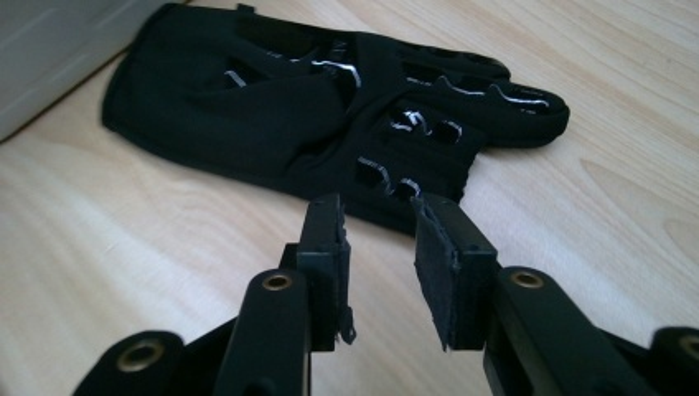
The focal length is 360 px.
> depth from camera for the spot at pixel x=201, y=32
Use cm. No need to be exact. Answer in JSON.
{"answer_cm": 19}
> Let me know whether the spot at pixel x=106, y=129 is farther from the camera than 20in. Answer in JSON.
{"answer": false}
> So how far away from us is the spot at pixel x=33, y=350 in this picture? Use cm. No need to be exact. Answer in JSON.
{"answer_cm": 16}
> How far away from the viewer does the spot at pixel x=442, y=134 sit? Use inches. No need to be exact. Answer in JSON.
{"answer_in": 7}
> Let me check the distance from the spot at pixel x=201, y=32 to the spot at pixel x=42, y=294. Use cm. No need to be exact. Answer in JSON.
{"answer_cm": 15}
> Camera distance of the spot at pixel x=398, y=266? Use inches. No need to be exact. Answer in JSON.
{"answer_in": 6}
